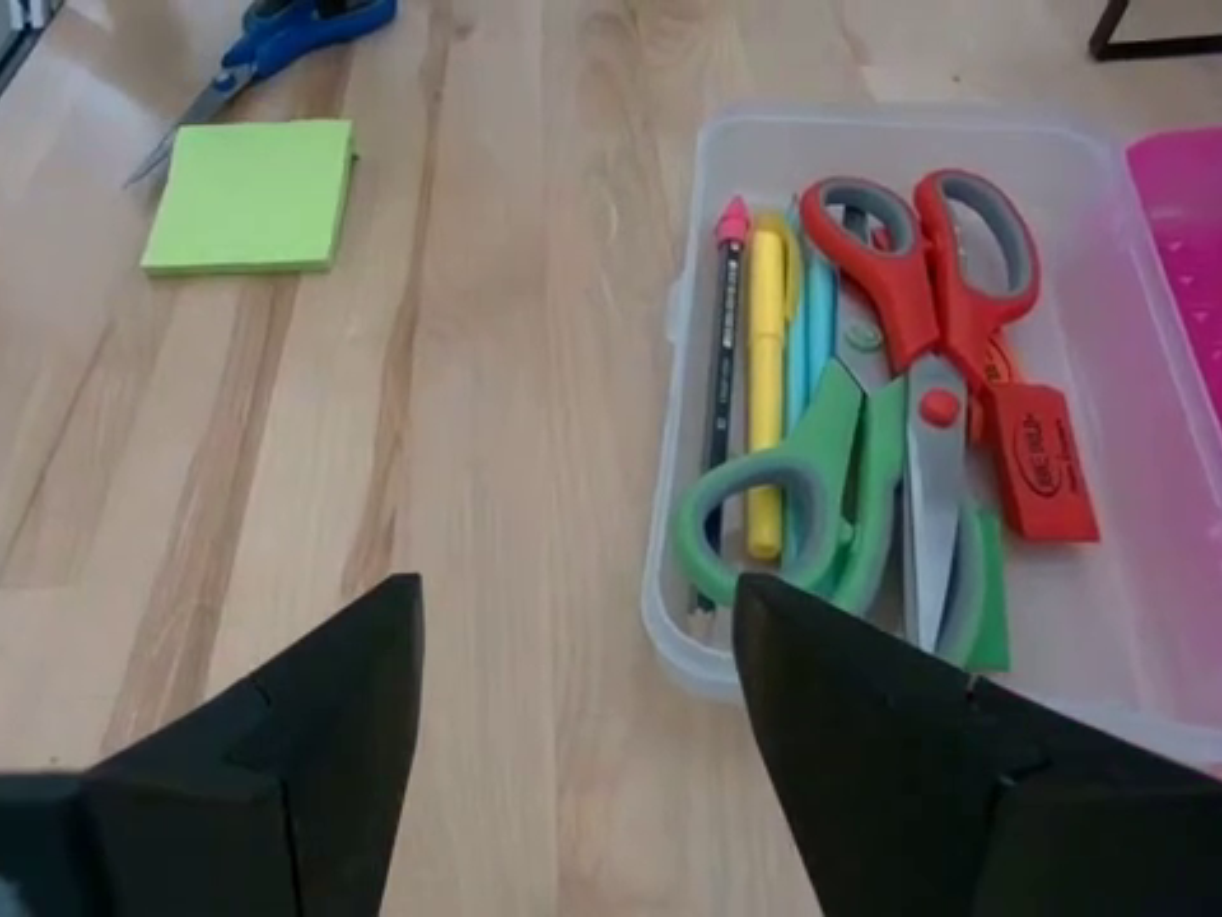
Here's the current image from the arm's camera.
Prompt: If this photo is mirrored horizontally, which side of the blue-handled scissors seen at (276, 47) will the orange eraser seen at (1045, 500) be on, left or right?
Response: left

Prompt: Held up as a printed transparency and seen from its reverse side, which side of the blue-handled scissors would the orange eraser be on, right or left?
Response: left

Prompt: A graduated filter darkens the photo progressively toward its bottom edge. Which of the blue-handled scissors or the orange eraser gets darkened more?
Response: the orange eraser

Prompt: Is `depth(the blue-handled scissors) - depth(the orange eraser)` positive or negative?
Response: positive

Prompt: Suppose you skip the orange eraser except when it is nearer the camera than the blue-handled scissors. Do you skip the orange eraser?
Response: no

